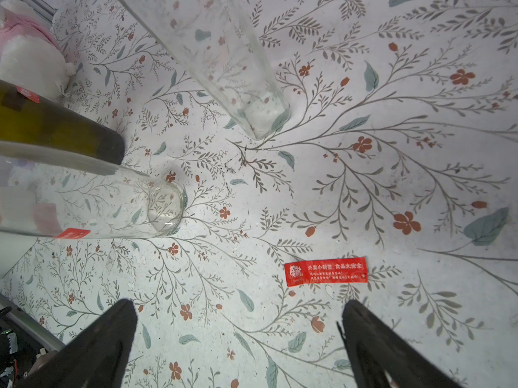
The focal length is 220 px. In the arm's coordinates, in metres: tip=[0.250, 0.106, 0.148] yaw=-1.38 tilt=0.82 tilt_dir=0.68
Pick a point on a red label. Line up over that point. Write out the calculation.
Red label: at (326, 272)
Where the gripper would land: (301, 276)
Error right in the image ≈ 0.022 m
Error up in the image ≈ 0.004 m
Image right, in the arm's axes = (cos(yaw), sin(yaw)) = (cos(-1.38), sin(-1.38)) = (0.190, -0.982)
Image up, in the arm's axes = (-sin(yaw), cos(yaw)) = (0.982, 0.190)
Move = error right × image right + error up × image up = 0.022 × (0.190, -0.982) + 0.004 × (0.982, 0.190) = (0.008, -0.021) m
New position = tip + move = (0.250, 0.106) + (0.008, -0.021) = (0.258, 0.085) m
Length of the move = √(0.008² + (-0.021)²) = 0.022 m
Lined up before moving (within 0.02 m)? 0.022 ≥ 0.02, so no
